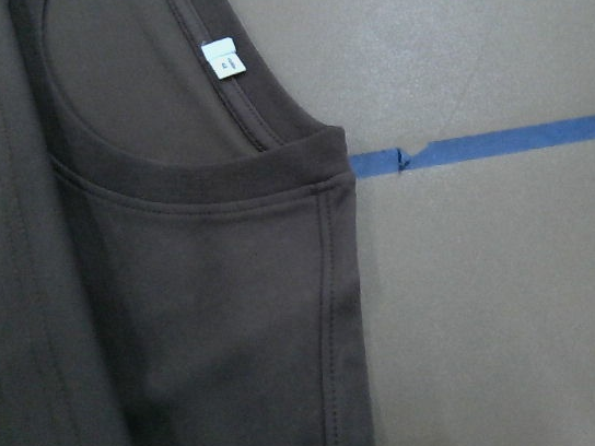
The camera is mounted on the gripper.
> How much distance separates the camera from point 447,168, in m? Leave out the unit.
0.193
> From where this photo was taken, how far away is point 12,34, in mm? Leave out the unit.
226
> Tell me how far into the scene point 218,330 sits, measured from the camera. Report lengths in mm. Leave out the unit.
179
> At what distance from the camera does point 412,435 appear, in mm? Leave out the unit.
164
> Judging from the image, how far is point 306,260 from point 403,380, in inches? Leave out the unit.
2.1
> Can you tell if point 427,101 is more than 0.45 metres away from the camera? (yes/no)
No
